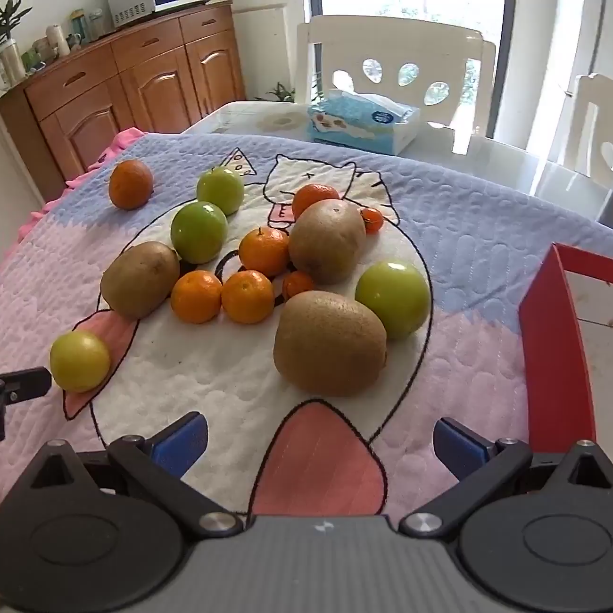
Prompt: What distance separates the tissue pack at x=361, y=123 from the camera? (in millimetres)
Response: 382 mm

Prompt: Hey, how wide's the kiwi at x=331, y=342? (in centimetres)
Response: 6.2 cm

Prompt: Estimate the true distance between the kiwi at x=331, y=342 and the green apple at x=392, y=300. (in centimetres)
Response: 4.9 cm

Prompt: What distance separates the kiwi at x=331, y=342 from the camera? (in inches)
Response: 7.2 in

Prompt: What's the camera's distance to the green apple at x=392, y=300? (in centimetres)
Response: 20.4 cm

